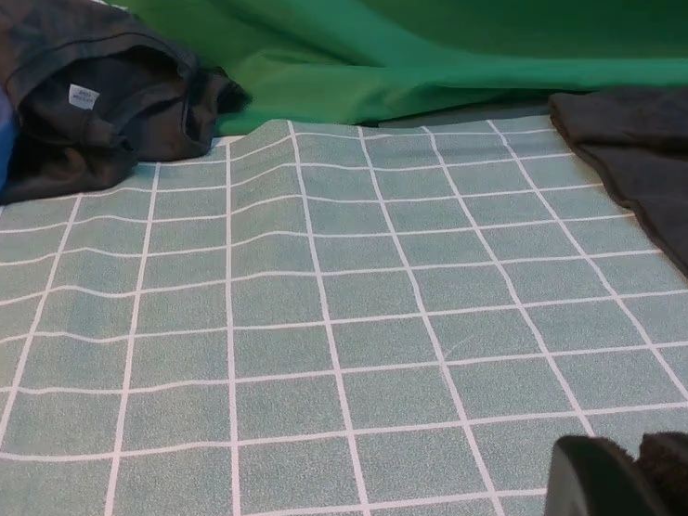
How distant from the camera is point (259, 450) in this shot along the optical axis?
337 mm

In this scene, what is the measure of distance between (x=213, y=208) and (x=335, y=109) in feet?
0.479

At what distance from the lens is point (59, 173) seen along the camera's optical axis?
53.6 cm

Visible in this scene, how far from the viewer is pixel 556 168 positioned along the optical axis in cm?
54.6

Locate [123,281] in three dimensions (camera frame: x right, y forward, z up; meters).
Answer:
(-0.118, 0.441, -0.013)

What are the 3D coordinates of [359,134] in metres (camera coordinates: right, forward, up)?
(0.011, 0.596, 0.087)

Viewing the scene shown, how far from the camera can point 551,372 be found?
1.222 ft

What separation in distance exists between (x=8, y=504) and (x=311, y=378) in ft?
0.443

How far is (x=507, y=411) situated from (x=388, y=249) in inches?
5.53

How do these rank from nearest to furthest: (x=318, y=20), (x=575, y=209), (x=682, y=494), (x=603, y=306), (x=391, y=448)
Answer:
1. (x=682, y=494)
2. (x=391, y=448)
3. (x=603, y=306)
4. (x=575, y=209)
5. (x=318, y=20)

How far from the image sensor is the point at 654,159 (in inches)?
21.33

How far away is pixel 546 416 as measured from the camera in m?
0.347

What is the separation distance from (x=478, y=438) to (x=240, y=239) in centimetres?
19.8

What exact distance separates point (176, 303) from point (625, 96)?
37.2 cm

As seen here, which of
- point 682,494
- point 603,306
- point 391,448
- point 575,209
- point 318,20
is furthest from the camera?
point 318,20

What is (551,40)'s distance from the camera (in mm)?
633

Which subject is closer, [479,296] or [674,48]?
[479,296]

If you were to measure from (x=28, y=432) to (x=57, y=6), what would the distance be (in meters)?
0.321

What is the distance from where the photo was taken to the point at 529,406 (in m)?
0.353

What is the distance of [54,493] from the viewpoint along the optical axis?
12.43 inches

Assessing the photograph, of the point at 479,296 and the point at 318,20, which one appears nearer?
the point at 479,296

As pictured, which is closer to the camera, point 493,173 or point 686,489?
point 686,489

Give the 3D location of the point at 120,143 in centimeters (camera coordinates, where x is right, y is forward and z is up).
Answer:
(-14.6, 54.4, 7.5)
